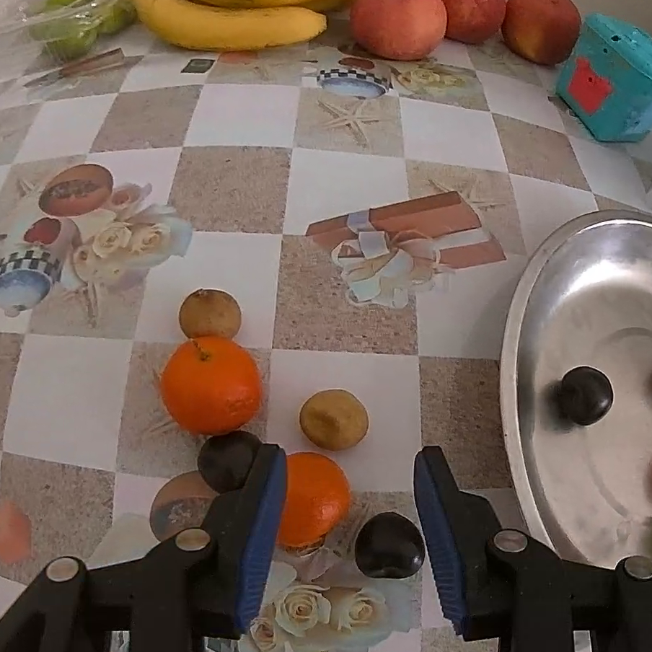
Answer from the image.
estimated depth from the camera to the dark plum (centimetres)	15
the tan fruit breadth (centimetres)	3
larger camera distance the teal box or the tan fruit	teal box
